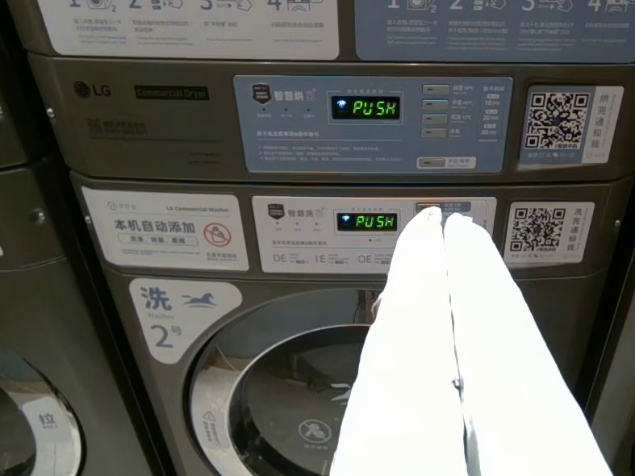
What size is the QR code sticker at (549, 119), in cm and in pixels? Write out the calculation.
Physical size ≈ 6.4 cm
Edges: (527, 118), (586, 122)
Size in pixels = √((586 − 527)² + (122 − 118)²) = 59 px
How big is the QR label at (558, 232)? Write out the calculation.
Physical size ≈ 9.9 cm
Edges: (507, 234), (587, 232)
Size in pixels = √((587 − 507)² + (234 − 232)²) = 80 px
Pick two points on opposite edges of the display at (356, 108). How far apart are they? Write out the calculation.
Physical size ≈ 6.9 cm
Edges: (332, 108), (398, 108)
Size in pixels = 398 − 332 = 66 px
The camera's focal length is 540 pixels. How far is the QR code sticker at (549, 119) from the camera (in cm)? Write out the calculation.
Depth = focal length × physical size / size in pixels = 540 × 6.4 / 59 = 58.6 cm
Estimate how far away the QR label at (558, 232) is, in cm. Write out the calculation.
Depth = focal length × physical size / size in pixels = 540 × 9.9 / 80 = 66.8 cm
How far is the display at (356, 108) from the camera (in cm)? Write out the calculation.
Depth = focal length × physical size / size in pixels = 540 × 6.9 / 66 = 56.5 cm
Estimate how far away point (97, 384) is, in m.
0.83
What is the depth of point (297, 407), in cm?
83.2
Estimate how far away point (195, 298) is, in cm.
69.6
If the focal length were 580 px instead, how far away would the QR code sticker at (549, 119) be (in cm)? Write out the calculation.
Depth = focal length × physical size / size in pixels = 580 × 6.4 / 59 = 62.9 cm
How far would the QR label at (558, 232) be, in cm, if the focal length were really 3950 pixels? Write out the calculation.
Depth = focal length × physical size / size in pixels = 3950 × 9.9 / 80 = 488.8 cm
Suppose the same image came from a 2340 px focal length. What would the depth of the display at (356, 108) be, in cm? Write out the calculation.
Depth = focal length × physical size / size in pixels = 2340 × 6.9 / 66 = 244.6 cm
